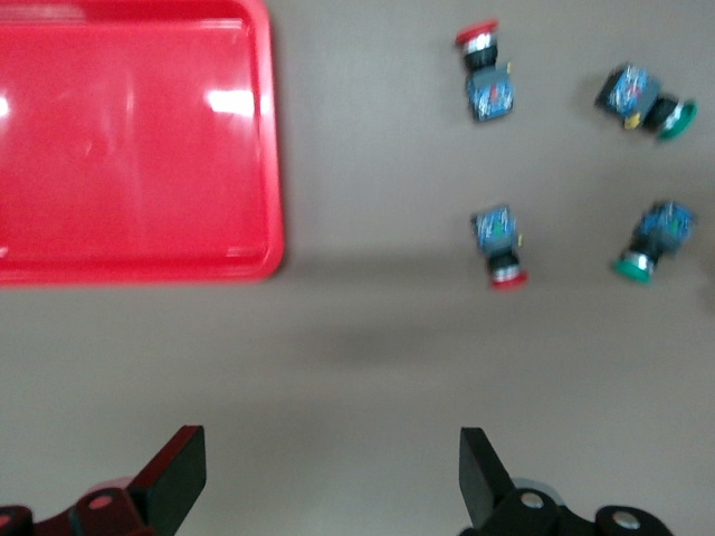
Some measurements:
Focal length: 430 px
gripper has to go left to reach the red tray @ (x=135, y=134)?
A) Yes B) No
Answer:
A)
How far ahead along the tool axis is the red tray @ (x=135, y=134) from the TCP?
A) 50.2 centimetres B) 95.3 centimetres C) 14.0 centimetres D) 26.5 centimetres
Answer:
D)
Find how much the red tray @ (x=135, y=134) is above or below the end effector axis, per the wrist camera.
A) up: 17.3 centimetres B) down: 17.3 centimetres
Answer:
A)
